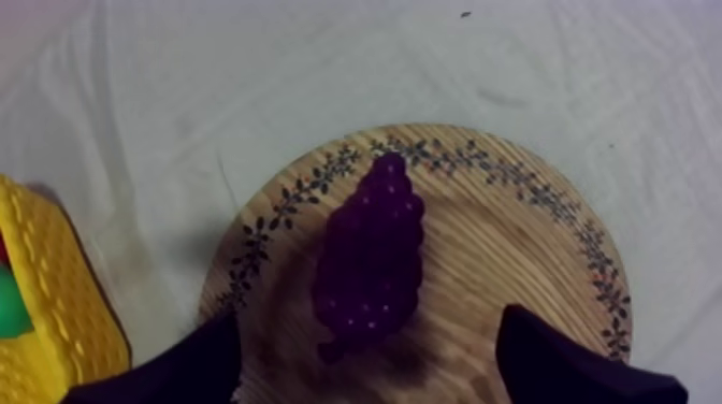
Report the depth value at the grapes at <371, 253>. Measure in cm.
About 29.0 centimetres.
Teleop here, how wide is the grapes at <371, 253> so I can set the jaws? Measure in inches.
About 2.9 inches.
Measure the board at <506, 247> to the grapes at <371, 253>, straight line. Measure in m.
About 0.096 metres.
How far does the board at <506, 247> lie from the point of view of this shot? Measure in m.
About 0.280 metres.
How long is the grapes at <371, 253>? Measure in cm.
About 15.0 centimetres.
